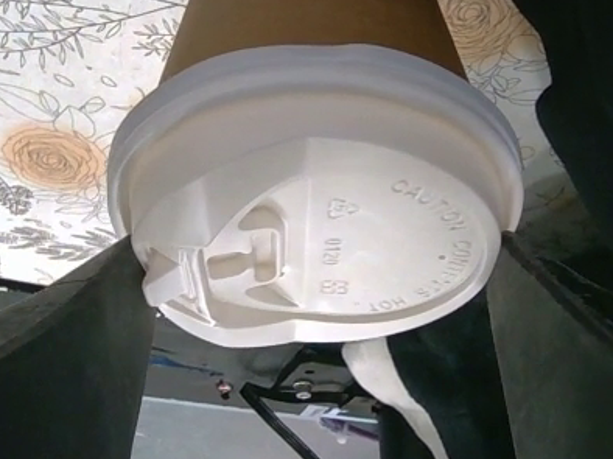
The white lid near <318, 164> is approximately 0.078 meters in width.
The white lid near <318, 164> appears at a camera distance of 0.114 meters.
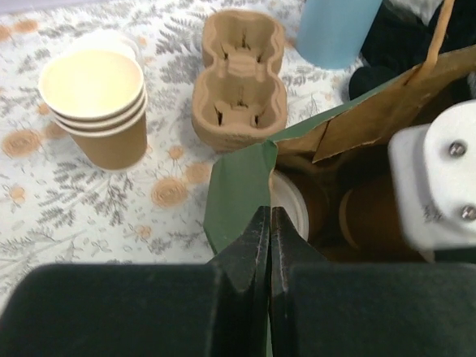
The cup near <90, 84> is approximately 0.089 meters in width.
The cup near <90, 84> appears at a camera distance of 0.321 meters.
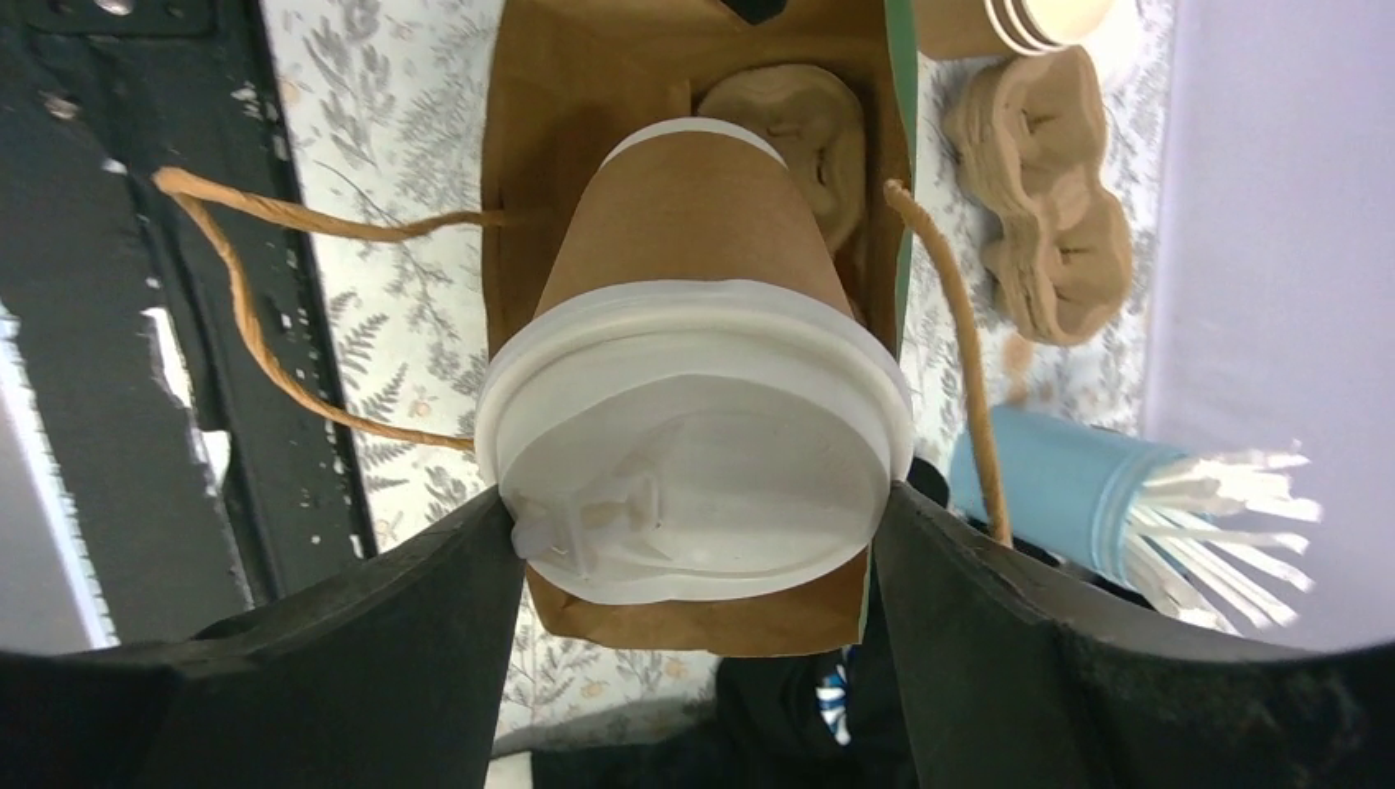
The kraft cup near <670, 234> appears at a camera distance of 0.149 meters.
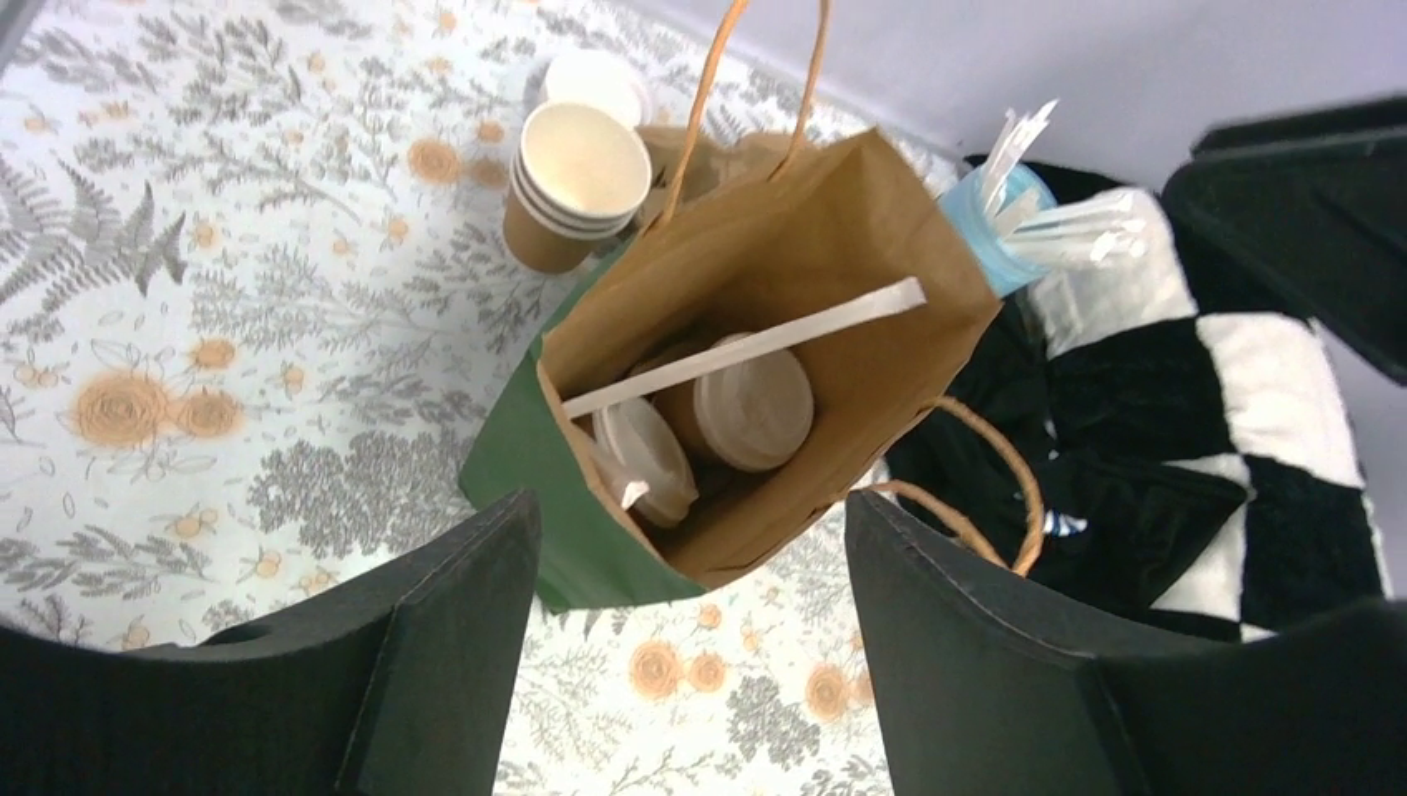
The white lid near <754, 402> appears at a camera distance of 0.446 meters.
